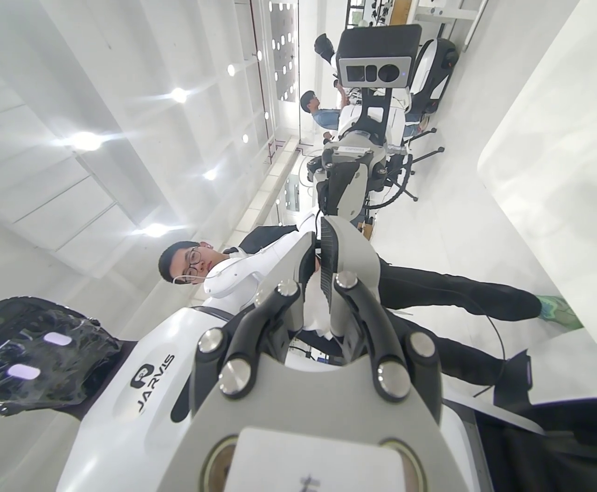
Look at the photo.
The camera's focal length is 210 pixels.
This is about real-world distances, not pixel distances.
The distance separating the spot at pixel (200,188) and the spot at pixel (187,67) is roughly 207.3 cm.
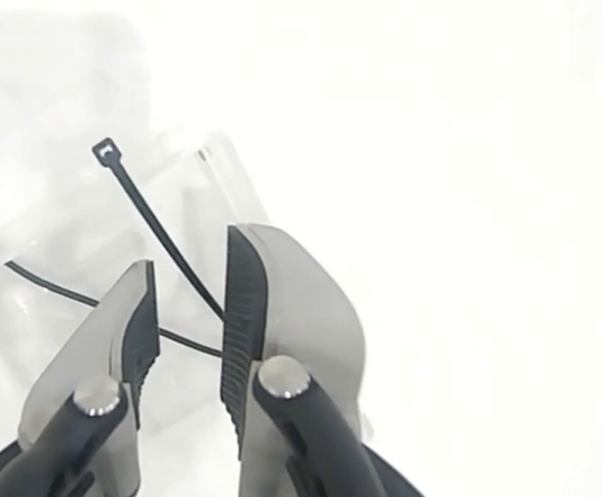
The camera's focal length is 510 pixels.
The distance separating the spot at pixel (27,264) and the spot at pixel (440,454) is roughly 17.3 cm.
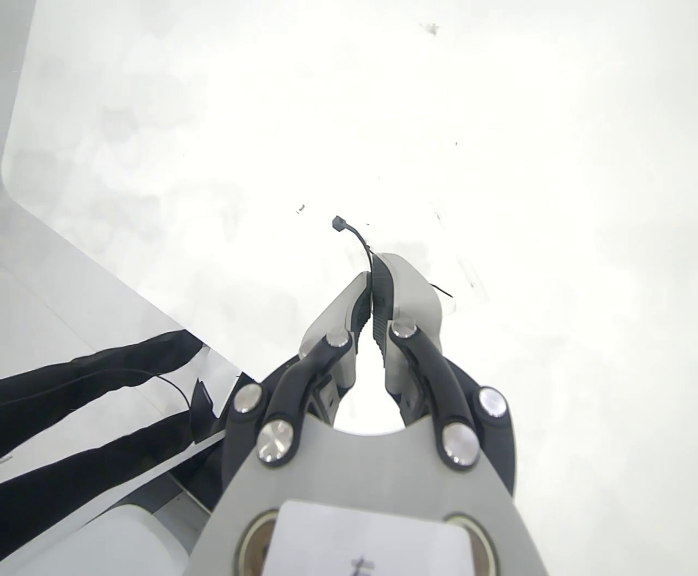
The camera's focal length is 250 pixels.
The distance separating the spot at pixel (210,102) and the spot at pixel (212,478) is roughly 77.2 cm.
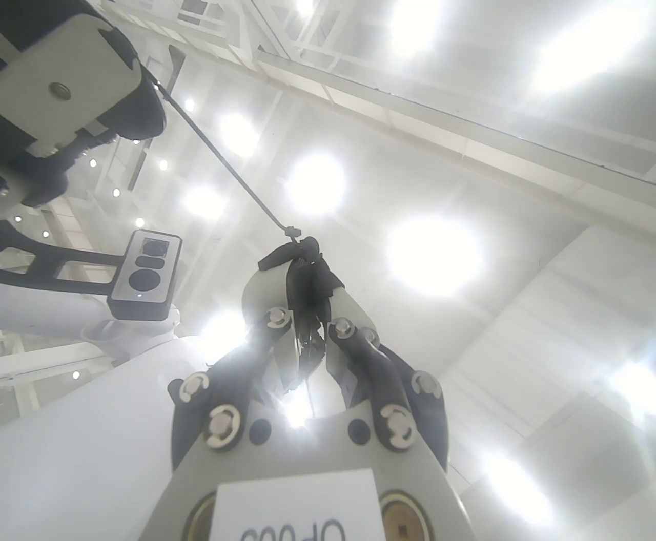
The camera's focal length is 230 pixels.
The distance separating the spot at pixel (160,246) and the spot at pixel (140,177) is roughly 682.9 cm.
